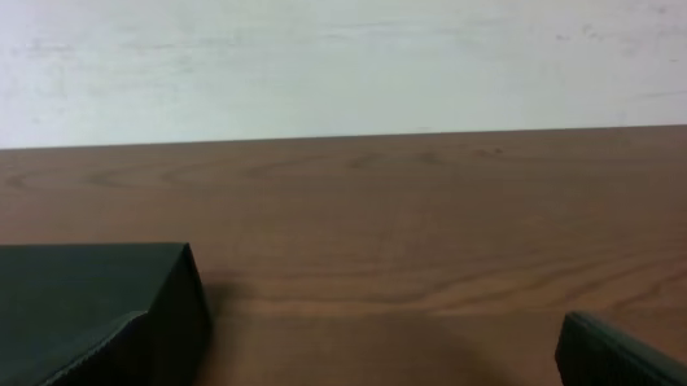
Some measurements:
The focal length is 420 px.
1. how far between the surface at (224, 48) and the surface at (61, 184)
0.267 m
2. Distance from the surface at (270, 237) to the surface at (139, 156)?
0.293 m
3. How much distance lies between the surface at (682, 245) and the surface at (362, 231), point to point?
0.293 m
4. Find the depth of the surface at (682, 245).
0.370 m
5. Camera-to-surface at (139, 156) range?
0.592 m
6. Find out if the surface at (270, 237) is farther than 0.3 m from the camera
yes
7. Camera distance of the surface at (362, 231)?
0.415 m
8. What's the range from the camera to the surface at (61, 184)?
0.530 m
